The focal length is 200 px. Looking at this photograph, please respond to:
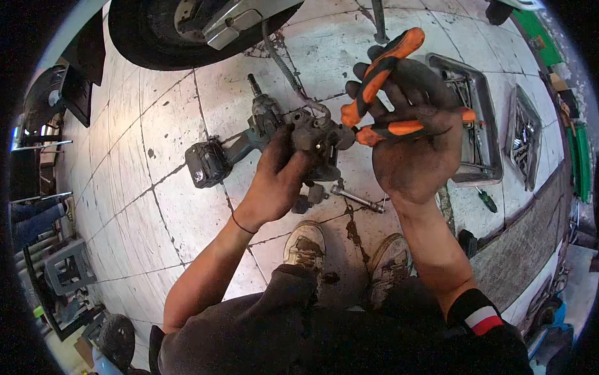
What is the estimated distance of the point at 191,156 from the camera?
0.452 m

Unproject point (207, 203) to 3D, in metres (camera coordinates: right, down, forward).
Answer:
(-0.274, 0.045, 0.539)

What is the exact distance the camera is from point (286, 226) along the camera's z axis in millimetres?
514

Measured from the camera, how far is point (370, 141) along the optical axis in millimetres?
179

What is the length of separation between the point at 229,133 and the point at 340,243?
43.3 centimetres

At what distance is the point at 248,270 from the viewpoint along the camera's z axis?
0.547 meters

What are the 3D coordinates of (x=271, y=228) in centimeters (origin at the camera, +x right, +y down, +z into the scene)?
(-7.5, 10.8, 51.9)

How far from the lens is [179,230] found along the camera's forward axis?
22.23 inches

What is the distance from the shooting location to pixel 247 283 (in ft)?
1.822

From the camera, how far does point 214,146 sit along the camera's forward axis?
457 mm

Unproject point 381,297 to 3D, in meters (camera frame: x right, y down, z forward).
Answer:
(0.214, 0.288, 0.426)

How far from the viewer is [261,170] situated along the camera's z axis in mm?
233

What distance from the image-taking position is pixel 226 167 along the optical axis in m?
0.468

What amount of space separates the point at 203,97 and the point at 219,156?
23.2 cm
